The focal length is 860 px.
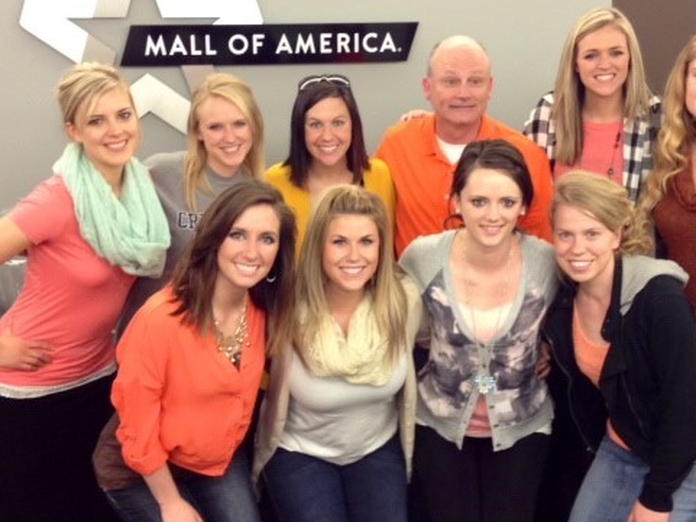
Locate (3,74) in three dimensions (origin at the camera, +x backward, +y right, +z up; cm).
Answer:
(-282, -112, 61)

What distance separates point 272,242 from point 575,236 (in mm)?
739

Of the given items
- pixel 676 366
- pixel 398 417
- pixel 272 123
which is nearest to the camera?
pixel 676 366

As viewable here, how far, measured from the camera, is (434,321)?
7.55ft

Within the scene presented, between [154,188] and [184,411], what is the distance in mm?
624

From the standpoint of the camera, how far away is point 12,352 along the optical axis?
222cm

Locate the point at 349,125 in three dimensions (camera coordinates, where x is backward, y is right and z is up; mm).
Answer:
(-2505, 4, 400)

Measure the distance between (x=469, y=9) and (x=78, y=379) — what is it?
5.98 ft

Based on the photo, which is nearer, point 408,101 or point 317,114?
point 317,114

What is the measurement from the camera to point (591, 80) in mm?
2495

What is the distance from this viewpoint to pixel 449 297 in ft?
7.43

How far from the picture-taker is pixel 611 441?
2.24 m

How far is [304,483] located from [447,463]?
0.39 m

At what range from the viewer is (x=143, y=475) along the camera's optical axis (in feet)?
6.82

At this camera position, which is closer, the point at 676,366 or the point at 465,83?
the point at 676,366

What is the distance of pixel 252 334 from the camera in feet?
7.09

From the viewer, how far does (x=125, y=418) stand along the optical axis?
204cm

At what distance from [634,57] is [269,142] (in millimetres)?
1276

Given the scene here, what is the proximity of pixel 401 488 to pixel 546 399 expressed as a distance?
0.47 meters

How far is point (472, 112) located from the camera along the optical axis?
2.58 metres

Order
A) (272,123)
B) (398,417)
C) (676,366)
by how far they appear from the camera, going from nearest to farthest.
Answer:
1. (676,366)
2. (398,417)
3. (272,123)

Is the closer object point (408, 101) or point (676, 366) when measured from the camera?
point (676, 366)

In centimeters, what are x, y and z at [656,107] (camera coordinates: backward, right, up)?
(-259, 95, 47)
